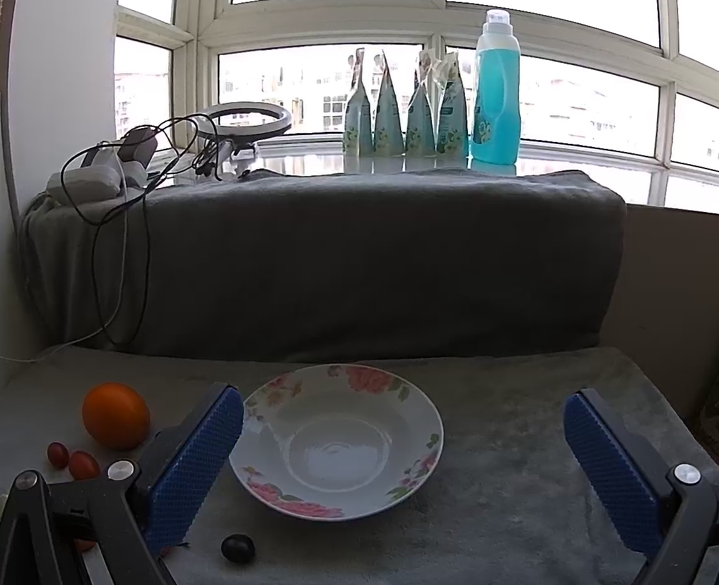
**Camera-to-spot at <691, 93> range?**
91.7 cm

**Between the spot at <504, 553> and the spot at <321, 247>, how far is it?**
33.5 cm

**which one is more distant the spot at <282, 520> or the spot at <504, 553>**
The spot at <282, 520>

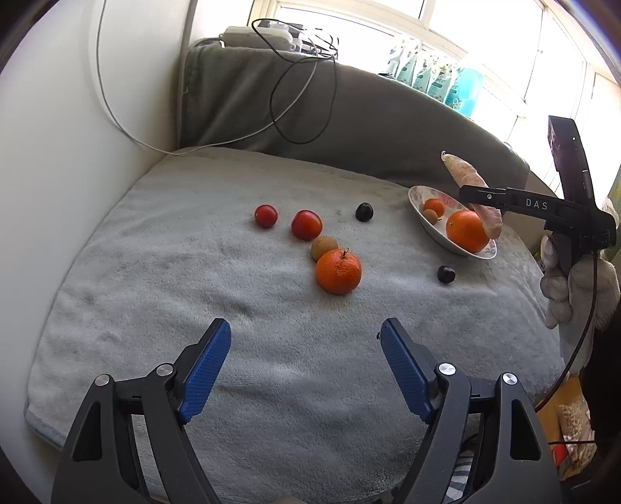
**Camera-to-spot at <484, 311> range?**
22.8 cm

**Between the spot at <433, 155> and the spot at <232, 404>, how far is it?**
51.7 cm

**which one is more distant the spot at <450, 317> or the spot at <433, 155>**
The spot at <433, 155>

